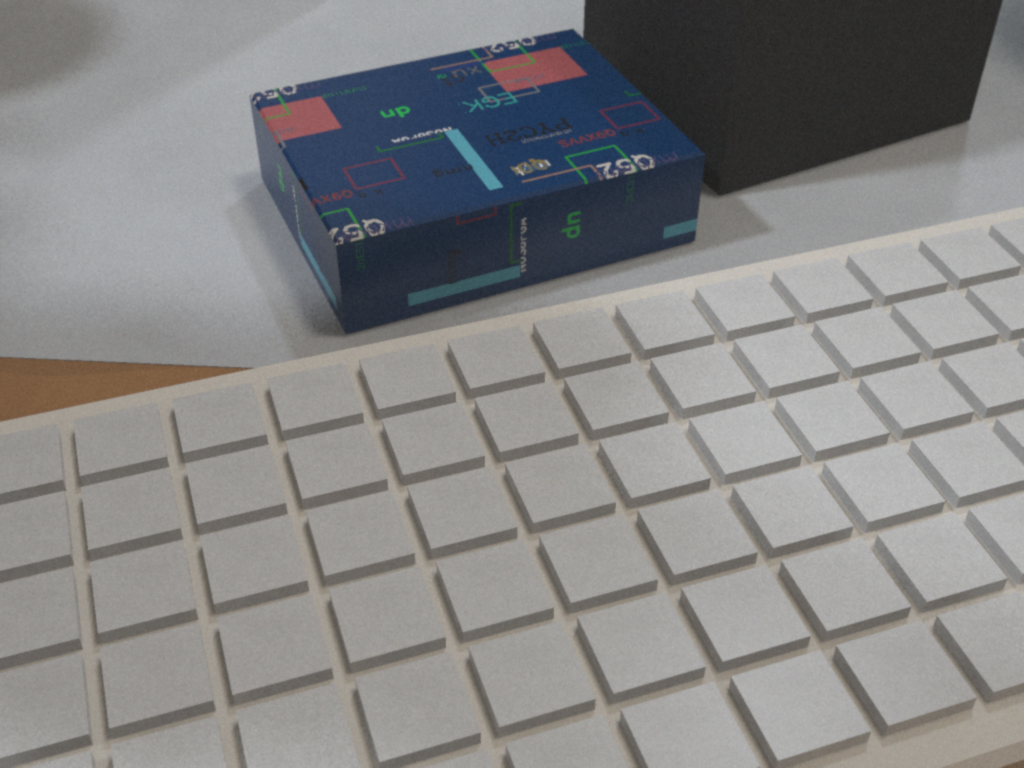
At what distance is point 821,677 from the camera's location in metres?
0.201

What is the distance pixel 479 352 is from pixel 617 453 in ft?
0.131

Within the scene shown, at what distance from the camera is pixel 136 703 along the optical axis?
19.8 cm

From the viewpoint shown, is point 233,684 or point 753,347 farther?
point 753,347

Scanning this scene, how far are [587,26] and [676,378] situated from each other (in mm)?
155

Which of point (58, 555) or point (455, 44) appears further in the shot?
point (455, 44)

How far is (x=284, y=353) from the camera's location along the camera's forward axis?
0.942 ft

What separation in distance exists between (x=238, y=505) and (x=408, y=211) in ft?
0.279

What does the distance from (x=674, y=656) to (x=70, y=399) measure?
0.485 feet

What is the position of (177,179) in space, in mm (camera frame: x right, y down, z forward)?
(-90, -55, 341)

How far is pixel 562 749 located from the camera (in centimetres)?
19.2

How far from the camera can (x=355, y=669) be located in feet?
0.673

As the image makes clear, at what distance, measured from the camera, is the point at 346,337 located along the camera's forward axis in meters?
0.291

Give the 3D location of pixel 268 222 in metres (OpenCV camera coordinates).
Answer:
(-0.063, -0.042, 0.326)

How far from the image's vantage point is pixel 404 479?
0.773 ft

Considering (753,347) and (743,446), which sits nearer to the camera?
(743,446)

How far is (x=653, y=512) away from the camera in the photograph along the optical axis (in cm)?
22.8
